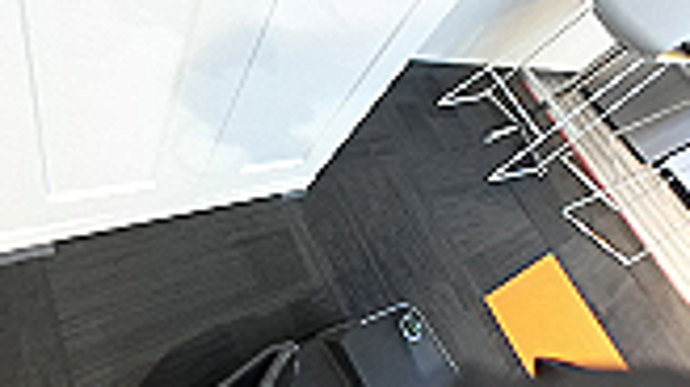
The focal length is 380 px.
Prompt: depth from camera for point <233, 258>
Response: about 1.01m

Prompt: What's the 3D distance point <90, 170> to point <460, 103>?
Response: about 1.83m

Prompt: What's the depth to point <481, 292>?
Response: about 1.40m

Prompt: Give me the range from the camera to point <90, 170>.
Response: about 0.68m

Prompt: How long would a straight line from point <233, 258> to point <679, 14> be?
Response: about 1.62m

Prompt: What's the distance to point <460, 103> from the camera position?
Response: about 2.08m

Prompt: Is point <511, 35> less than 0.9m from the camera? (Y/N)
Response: N

